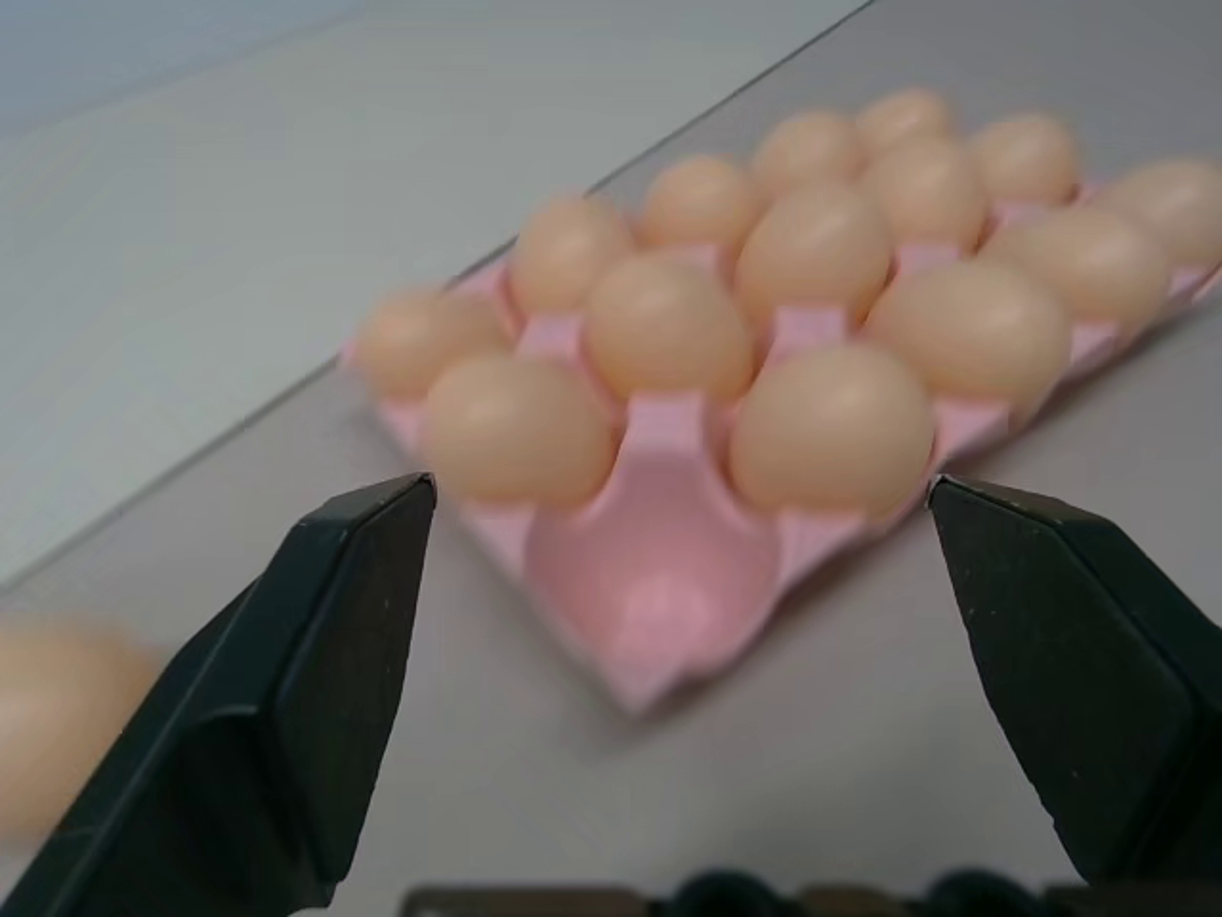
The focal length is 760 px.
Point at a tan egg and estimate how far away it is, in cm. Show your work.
Pixel: (833, 430)
Endpoints: (737, 422), (935, 433)
Size in pixels = √((935 − 737)² + (433 − 422)²) = 198 px
Physical size ≈ 4.0 cm
Depth = focal length × physical size / size in pixels = 760 × 4.0 / 198 = 15.4 cm
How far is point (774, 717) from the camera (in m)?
0.149
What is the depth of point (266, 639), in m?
0.064
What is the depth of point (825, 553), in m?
0.143
